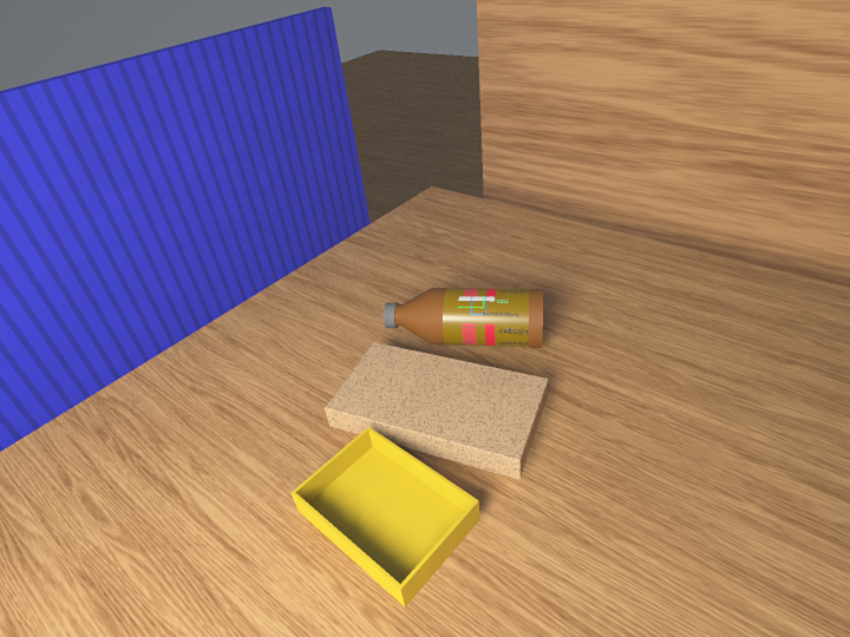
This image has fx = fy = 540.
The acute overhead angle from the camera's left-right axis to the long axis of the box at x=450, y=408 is 23 degrees.
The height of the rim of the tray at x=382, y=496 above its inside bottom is 1.0 in.
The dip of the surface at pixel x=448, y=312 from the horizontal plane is 44 degrees.
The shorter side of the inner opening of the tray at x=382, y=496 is 3.4 in.
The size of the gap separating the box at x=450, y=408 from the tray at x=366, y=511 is 0.3 in.
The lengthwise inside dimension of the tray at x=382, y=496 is 5.0 in.
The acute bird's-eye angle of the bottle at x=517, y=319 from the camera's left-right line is 9 degrees.
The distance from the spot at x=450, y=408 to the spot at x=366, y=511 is 4.8 in.
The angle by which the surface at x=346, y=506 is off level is 0 degrees.
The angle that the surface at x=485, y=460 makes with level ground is 90 degrees.
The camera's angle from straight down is 53 degrees.
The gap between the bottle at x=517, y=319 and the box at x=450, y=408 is 1.0 in.
